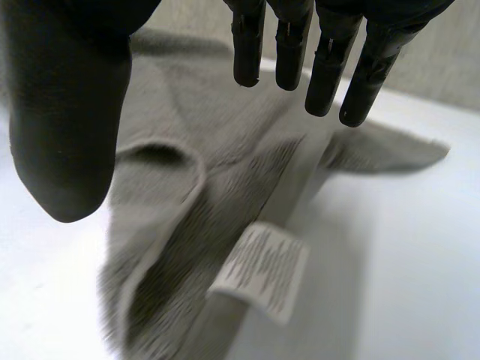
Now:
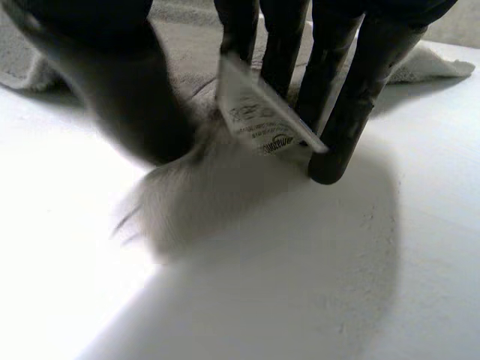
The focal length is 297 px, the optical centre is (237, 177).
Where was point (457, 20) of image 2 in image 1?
[445, 82]
